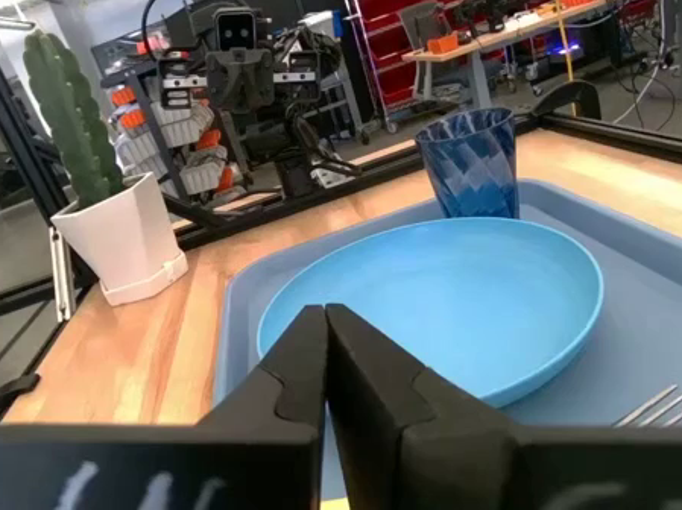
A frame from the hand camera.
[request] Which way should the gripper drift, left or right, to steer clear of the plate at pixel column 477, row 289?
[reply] left
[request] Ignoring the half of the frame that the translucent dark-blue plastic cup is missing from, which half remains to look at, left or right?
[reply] right
